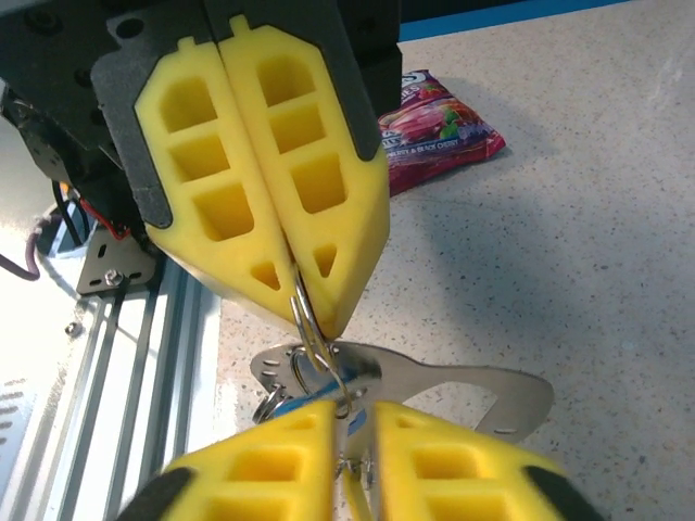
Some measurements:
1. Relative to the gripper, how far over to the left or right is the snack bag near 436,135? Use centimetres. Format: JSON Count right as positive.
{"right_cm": 8}
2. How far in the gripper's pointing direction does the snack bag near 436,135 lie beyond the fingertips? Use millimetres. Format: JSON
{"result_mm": 331}
